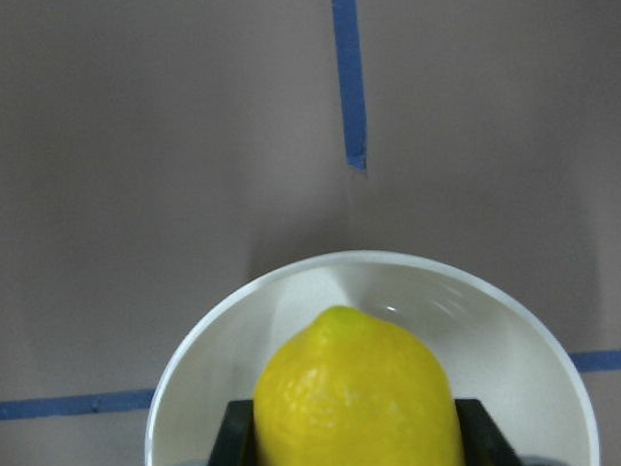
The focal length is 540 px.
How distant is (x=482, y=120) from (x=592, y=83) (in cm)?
4.6

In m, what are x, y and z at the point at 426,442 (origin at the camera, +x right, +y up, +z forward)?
(0.028, -0.051, 0.129)

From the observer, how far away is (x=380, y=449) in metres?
0.125

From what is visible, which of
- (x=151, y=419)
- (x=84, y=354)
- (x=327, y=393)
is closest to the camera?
(x=327, y=393)

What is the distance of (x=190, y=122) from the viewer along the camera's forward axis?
0.762 ft

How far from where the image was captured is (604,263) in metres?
0.230

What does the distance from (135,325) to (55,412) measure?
0.064 m

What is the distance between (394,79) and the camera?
222 millimetres

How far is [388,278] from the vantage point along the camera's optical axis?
0.238 metres

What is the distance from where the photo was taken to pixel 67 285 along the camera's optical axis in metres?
0.252

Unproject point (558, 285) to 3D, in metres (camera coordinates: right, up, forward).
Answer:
(0.108, -0.023, 0.233)

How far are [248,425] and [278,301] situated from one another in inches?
3.74

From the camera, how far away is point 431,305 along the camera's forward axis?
239 mm

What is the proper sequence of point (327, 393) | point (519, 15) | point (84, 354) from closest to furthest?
point (327, 393) → point (519, 15) → point (84, 354)

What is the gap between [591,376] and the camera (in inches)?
9.48

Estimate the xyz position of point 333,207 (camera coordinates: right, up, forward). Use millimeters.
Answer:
(10, 11, 234)

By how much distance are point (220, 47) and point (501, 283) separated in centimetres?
15.7

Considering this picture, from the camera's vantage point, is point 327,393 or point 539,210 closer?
point 327,393

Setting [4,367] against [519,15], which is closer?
[519,15]

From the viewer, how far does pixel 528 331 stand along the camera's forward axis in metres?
0.190

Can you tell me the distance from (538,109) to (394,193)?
0.068 meters

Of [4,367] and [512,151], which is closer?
[512,151]

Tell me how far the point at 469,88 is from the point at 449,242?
65mm
